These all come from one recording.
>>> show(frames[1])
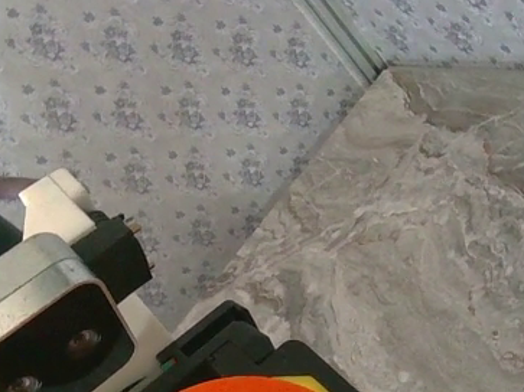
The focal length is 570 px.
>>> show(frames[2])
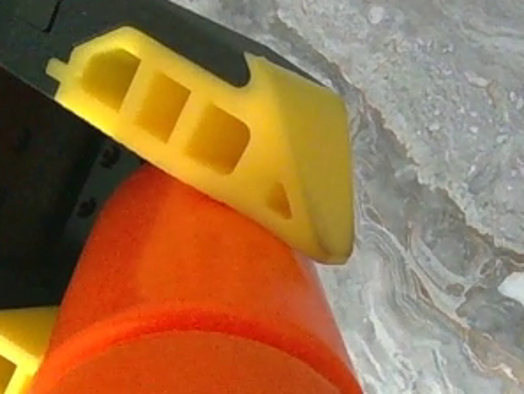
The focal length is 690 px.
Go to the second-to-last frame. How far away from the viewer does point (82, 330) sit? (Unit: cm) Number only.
13.6
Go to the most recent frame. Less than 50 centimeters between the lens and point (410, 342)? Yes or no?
yes
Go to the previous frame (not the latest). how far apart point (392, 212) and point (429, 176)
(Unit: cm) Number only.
5.6
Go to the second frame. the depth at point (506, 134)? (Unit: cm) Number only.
34.2
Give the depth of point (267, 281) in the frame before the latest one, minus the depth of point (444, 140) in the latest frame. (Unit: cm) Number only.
33.5
